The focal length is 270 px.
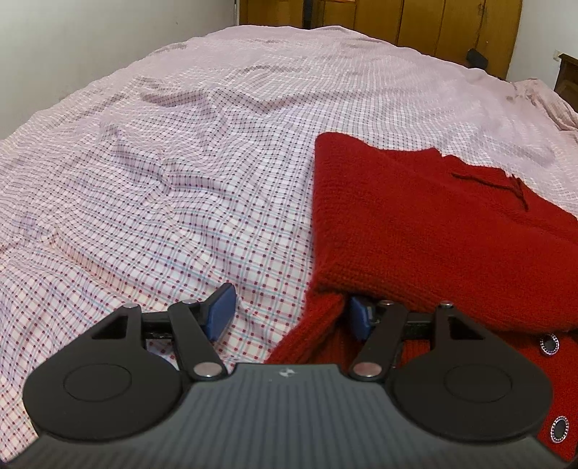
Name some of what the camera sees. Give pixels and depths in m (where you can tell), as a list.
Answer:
- checked bedsheet (180, 188): 0.222 m
- white wall (90, 43)
- red knitted garment (426, 231): 0.152 m

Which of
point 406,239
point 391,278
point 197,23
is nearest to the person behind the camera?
point 391,278

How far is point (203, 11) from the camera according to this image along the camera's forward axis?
1967 mm

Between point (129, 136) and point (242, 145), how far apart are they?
0.436 feet

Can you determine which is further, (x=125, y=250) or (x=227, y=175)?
(x=227, y=175)

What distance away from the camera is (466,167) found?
0.267 metres

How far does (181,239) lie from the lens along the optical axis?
181 mm

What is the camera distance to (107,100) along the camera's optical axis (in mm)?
347

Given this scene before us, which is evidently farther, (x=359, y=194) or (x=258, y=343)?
(x=359, y=194)

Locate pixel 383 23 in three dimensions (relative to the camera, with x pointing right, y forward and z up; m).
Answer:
(0.862, 1.848, 1.889)

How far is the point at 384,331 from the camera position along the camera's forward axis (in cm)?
8.1

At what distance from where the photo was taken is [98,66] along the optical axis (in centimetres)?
120.9

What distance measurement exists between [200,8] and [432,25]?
2233mm

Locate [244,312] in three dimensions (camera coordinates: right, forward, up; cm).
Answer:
(-2.5, 14.4, -4.8)

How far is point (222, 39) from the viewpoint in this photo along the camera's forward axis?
0.753m

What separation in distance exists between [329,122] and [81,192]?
29.2 cm

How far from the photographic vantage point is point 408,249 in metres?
0.140

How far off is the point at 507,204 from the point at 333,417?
30.3cm
